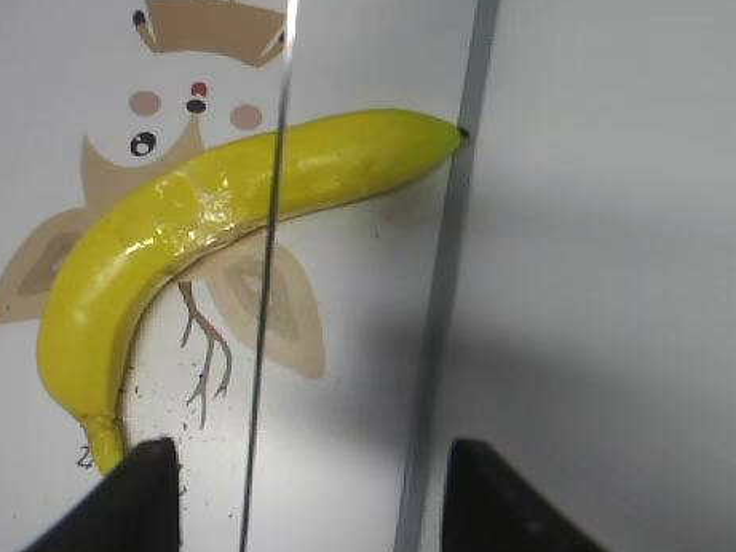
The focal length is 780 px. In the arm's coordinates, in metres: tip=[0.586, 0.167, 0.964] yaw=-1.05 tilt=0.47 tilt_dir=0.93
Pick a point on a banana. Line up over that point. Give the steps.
Banana: at (344, 158)
Going straight down, the gripper lands at: (397, 411)
Offset right in the picture ≈ -0.018 m
Offset up in the picture ≈ 0.091 m
Picture right, in the arm's axes = (cos(yaw), sin(yaw)) = (cos(-1.05), sin(-1.05)) = (0.498, -0.867)
Picture up, in the arm's axes = (-sin(yaw), cos(yaw)) = (0.867, 0.498)
Move = offset right × picture right + offset up × picture up = -0.018 × (0.498, -0.867) + 0.091 × (0.867, 0.498) = (0.070, 0.061) m
Goal = tip + move = (0.586, 0.167) + (0.070, 0.061) = (0.656, 0.228) m
Length of the move = √(0.070² + 0.061²) = 0.093 m
Lined up already (within 0.02 m)? 0.093 ≥ 0.02, so no
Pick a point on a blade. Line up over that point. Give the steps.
Blade: at (276, 179)
Going straight down, the gripper lands at: (397, 411)
Offset right in the picture ≈ -0.042 m
Offset up in the picture ≈ 0.084 m
Picture right, in the arm's axes = (cos(yaw), sin(yaw)) = (cos(-1.05), sin(-1.05)) = (0.498, -0.867)
Picture up, in the arm's axes = (-sin(yaw), cos(yaw)) = (0.867, 0.498)
Move = offset right × picture right + offset up × picture up = -0.042 × (0.498, -0.867) + 0.084 × (0.867, 0.498) = (0.052, 0.078) m
Goal = tip + move = (0.586, 0.167) + (0.052, 0.078) = (0.638, 0.245) m
Length of the move = √(0.052² + 0.078²) = 0.094 m
Lined up already (within 0.02 m)? 0.094 ≥ 0.02, so no
